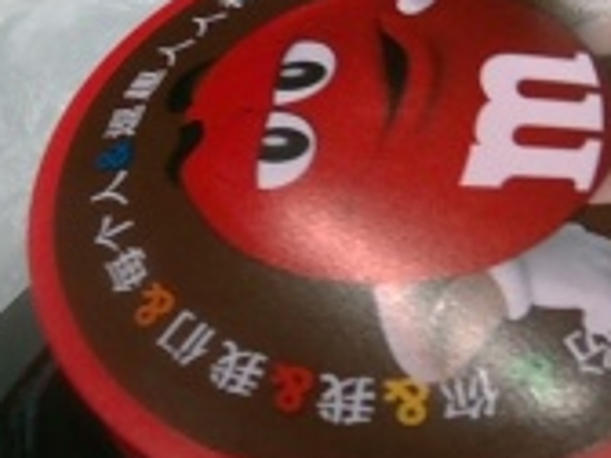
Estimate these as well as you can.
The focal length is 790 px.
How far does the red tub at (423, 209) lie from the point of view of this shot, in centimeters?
~5.7 centimeters
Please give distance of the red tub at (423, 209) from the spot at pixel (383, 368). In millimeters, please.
~14 millimeters
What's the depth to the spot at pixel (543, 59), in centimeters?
~6.5 centimeters
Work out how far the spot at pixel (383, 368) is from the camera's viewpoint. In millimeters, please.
~48 millimeters
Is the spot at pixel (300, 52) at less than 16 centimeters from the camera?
Yes
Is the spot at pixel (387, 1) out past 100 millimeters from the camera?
No
